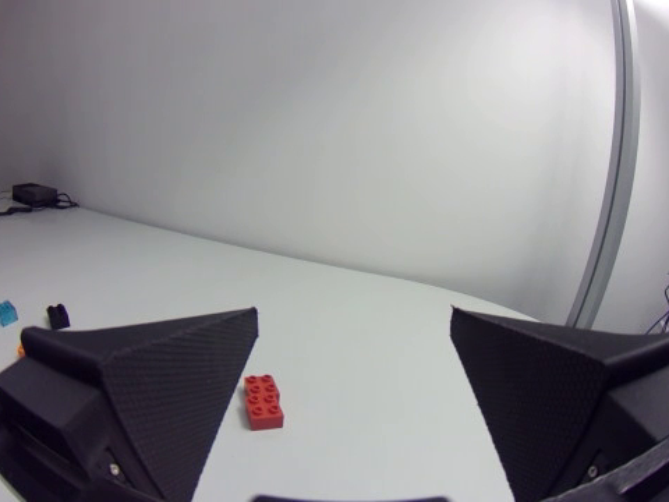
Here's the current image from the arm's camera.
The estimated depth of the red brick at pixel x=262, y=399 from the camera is 28.4 centimetres.
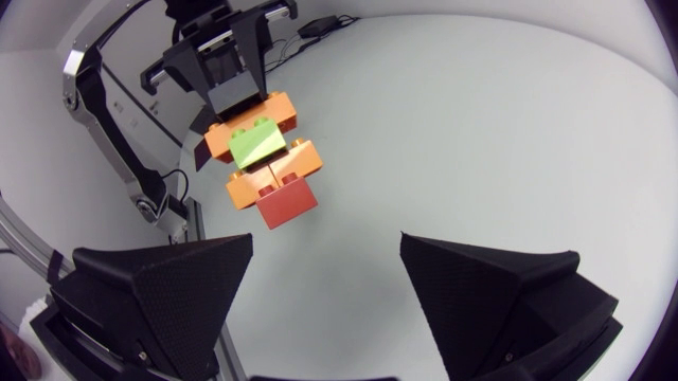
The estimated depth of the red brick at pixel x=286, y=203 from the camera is 13.4 centimetres.
